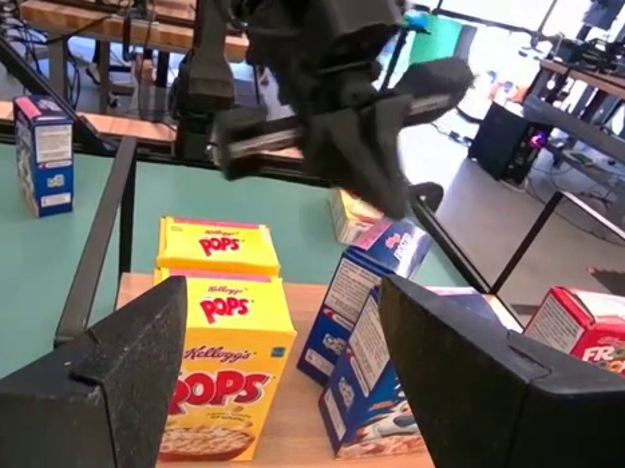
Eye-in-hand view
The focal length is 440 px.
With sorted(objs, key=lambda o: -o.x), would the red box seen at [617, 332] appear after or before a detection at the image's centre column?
before
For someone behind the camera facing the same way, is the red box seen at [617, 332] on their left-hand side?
no
